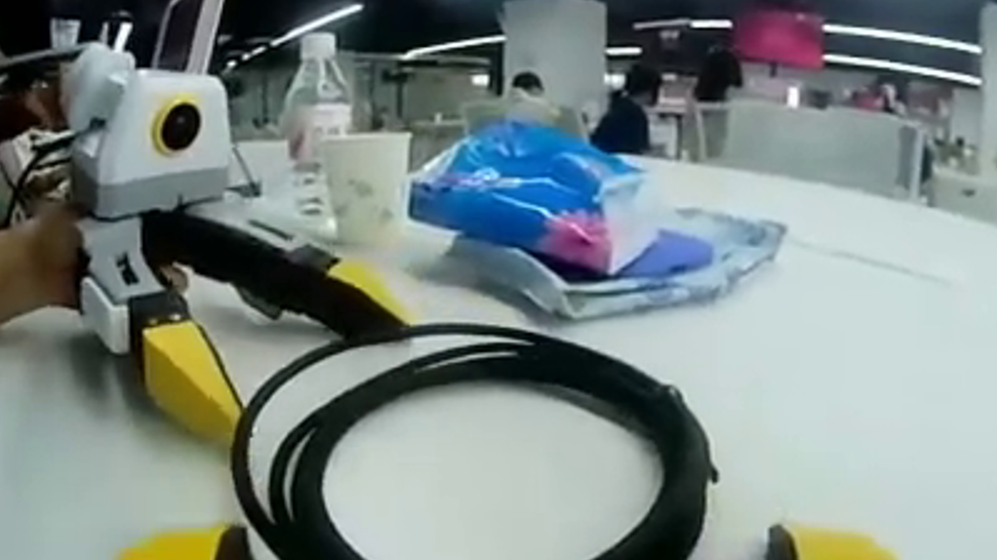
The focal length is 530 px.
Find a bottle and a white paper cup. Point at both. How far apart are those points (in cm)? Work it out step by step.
Bottle: pixel (318, 111), depth ≈ 42.5 cm
White paper cup: pixel (363, 163), depth ≈ 37.6 cm
Difference in the image plane ≈ 8.5 cm
Depth difference = 42.5 − 37.6 = 4.9 cm
Distance = √(difference in the image plane² + depth difference²) = √(8.5² + 4.9²) = 9.8 cm
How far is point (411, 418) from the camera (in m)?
0.180
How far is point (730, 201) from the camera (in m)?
0.617
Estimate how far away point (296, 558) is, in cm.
11.0
